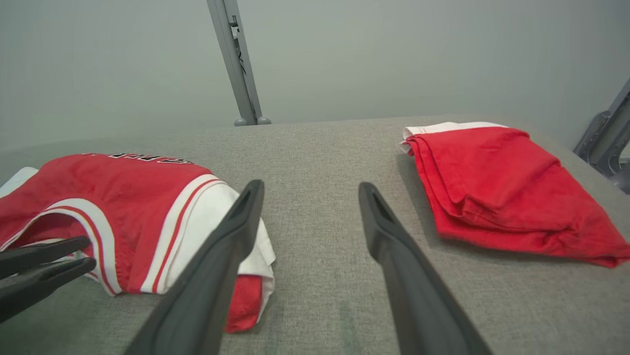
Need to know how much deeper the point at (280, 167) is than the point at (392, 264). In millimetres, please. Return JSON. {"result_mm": 227}
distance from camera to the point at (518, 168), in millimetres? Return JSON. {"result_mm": 221}
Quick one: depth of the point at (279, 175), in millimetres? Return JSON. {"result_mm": 288}
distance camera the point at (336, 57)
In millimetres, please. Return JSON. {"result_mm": 593}
